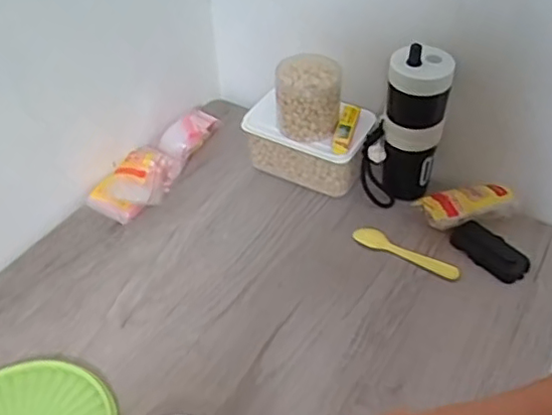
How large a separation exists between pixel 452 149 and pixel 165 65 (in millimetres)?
506

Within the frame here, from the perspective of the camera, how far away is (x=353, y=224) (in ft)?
3.05

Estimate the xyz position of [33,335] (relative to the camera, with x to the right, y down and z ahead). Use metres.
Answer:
(-0.303, 0.159, 0.788)

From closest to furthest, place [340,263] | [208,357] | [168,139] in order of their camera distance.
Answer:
[208,357], [340,263], [168,139]

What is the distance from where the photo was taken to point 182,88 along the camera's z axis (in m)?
1.11

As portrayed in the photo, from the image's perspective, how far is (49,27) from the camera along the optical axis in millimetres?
996

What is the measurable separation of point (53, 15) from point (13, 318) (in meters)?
0.48

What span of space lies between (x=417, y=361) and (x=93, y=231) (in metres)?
0.48

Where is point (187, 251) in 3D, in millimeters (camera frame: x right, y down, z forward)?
(-126, 62, 887)

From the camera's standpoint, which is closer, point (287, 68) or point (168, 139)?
point (287, 68)

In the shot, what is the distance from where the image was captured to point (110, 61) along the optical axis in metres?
1.05

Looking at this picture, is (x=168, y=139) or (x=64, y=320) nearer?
(x=64, y=320)

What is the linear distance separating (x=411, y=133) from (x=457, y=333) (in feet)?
0.90

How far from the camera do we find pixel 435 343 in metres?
0.77

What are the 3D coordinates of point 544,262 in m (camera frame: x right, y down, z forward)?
(0.368, 0.075, 0.851)

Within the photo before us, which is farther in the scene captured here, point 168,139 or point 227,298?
point 168,139

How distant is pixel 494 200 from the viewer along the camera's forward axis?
86.7 cm

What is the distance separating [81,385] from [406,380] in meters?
0.38

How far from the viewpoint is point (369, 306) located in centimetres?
80.7

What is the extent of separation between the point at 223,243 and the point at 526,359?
42.4 cm

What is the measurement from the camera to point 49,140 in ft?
3.55

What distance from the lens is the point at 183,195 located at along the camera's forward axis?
97.5cm

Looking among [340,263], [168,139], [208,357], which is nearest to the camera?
[208,357]
